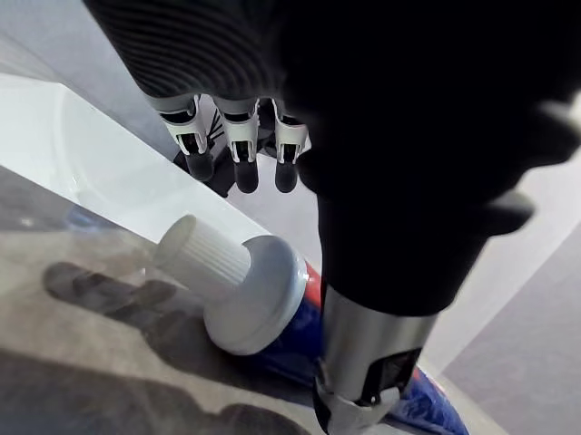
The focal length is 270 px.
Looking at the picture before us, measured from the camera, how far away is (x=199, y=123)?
144 millimetres

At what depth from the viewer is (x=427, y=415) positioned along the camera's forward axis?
0.150 meters

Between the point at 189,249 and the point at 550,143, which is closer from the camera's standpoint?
the point at 550,143

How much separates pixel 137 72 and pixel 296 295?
8.9cm

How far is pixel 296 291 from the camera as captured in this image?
11.1cm

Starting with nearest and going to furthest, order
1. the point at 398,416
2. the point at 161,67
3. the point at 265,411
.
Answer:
the point at 161,67 < the point at 265,411 < the point at 398,416

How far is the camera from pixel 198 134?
150mm

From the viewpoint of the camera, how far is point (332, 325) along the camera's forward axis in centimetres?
7.8

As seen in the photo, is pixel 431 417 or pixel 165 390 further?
pixel 431 417

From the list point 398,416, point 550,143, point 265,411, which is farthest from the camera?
point 398,416

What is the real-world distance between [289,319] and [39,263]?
8.3cm

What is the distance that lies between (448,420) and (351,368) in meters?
0.133

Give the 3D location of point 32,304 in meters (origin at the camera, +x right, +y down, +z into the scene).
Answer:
(-0.066, 0.020, 0.068)

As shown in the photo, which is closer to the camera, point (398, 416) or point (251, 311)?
point (251, 311)

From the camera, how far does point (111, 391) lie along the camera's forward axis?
2.57 inches

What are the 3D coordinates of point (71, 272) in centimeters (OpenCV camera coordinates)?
(-7.1, 1.4, 8.6)

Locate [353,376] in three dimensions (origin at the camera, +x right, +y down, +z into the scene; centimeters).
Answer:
(1.7, 4.5, 8.2)

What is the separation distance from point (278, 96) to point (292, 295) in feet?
0.246

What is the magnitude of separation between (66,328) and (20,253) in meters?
0.030

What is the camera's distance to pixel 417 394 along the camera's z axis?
0.477 ft

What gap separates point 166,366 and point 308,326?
0.054 meters

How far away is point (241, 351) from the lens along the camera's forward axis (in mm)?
104

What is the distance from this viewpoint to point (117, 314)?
0.086 m
